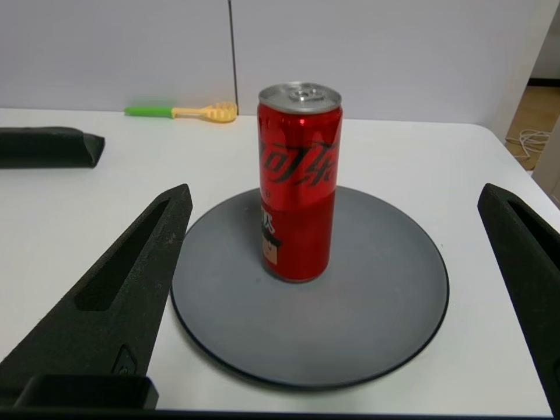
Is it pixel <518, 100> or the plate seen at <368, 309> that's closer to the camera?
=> plate seen at <368, 309>
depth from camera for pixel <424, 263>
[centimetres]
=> 31.1
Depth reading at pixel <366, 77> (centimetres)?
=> 56.1
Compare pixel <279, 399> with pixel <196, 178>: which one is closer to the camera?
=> pixel <279, 399>
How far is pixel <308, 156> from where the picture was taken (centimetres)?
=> 23.8
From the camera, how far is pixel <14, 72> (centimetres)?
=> 58.5
